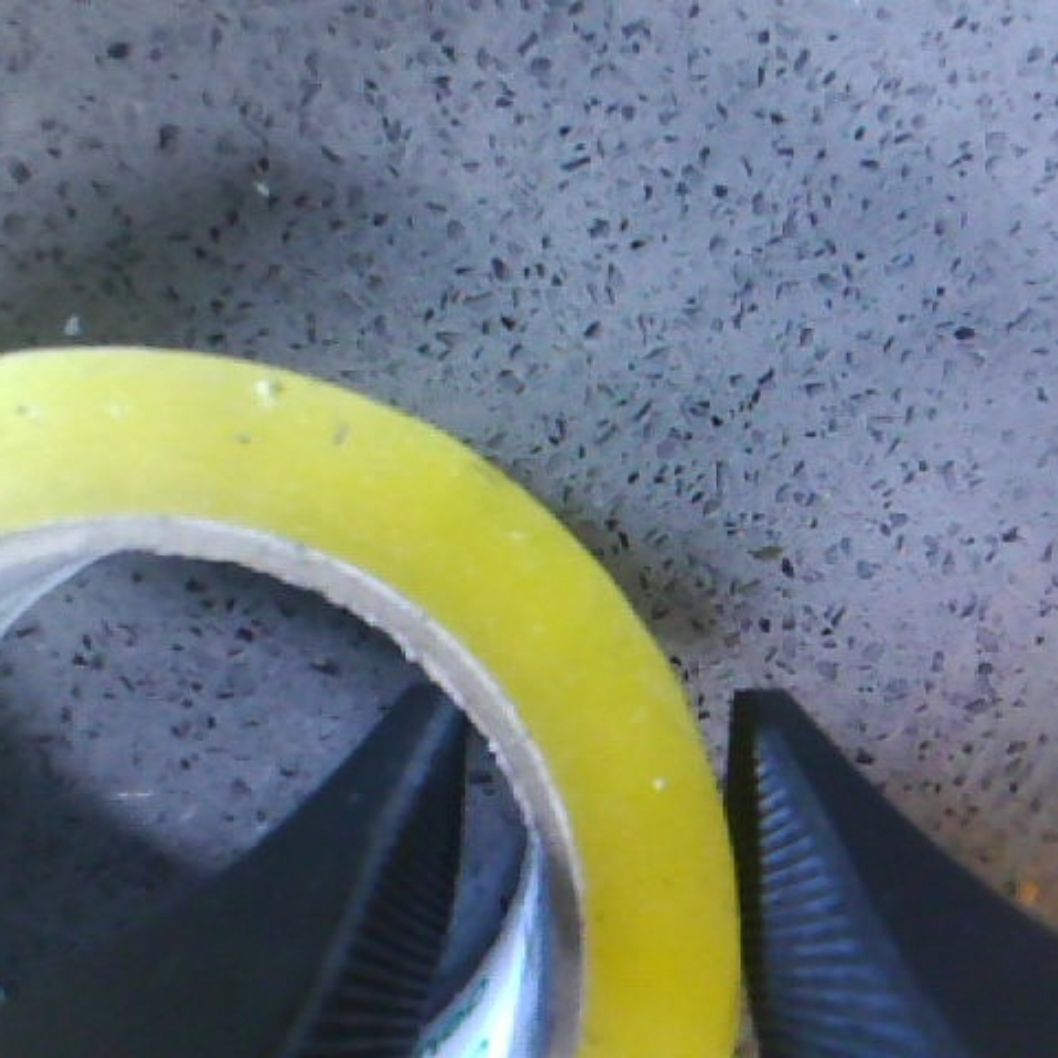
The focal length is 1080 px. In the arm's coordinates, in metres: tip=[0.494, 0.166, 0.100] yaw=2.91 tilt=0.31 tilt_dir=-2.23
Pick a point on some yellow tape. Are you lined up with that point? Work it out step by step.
Yellow tape: at (18, 441)
Where the gripper would land: (624, 801)
Offset right in the image ≈ -0.049 m
Offset up in the image ≈ 0.040 m
Image right, in the arm's axes = (cos(yaw), sin(yaw)) = (cos(2.91), sin(2.91)) = (-0.973, 0.230)
Image up, in the arm's axes = (-sin(yaw), cos(yaw)) = (-0.230, -0.973)
Move = offset right * image right + offset up * image up = -0.049 * (-0.973, 0.230) + 0.040 * (-0.230, -0.973) = (0.038, -0.050) m
Goal = tip + move = (0.494, 0.166) + (0.038, -0.050) = (0.532, 0.116) m
Distance to move = sqrt(0.038^2 + (-0.050)^2) = 0.063 m
Lined up (within 0.02 m)? 0.063 >= 0.02, so no
